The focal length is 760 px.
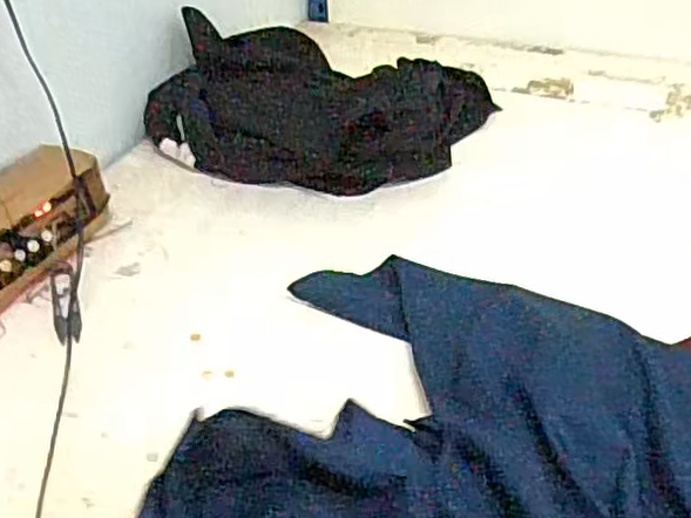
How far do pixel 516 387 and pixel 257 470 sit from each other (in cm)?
22.1

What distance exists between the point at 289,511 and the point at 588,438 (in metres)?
0.219

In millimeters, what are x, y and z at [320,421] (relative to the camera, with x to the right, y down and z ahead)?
(-19, 122, 570)

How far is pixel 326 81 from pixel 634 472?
0.617 meters

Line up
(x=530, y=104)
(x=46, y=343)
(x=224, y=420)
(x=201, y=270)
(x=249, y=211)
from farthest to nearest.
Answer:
1. (x=530, y=104)
2. (x=249, y=211)
3. (x=201, y=270)
4. (x=46, y=343)
5. (x=224, y=420)

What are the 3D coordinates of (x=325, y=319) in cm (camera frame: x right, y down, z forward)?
(-1.8, 5.3, 66.9)

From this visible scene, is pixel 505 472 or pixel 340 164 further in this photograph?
pixel 340 164

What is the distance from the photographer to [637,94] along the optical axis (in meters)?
1.038

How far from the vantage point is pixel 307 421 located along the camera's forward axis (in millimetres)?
570

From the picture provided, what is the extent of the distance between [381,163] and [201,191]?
21.0cm

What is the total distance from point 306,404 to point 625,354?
0.250m

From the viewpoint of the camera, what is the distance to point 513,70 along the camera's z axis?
3.639ft

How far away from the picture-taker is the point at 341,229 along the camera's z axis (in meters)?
0.804

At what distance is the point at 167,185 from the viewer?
2.828ft

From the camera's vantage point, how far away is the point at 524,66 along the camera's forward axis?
1.122 metres

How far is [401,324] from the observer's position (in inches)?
25.63

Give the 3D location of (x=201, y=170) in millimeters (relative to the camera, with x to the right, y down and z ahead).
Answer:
(-166, -101, 883)

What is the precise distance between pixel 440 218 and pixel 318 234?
136mm

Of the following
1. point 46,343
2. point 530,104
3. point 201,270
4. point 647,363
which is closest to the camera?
point 647,363

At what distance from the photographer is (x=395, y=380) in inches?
23.80

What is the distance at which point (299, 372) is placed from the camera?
24.46 inches

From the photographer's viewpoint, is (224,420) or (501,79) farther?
(501,79)

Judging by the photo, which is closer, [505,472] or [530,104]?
[505,472]
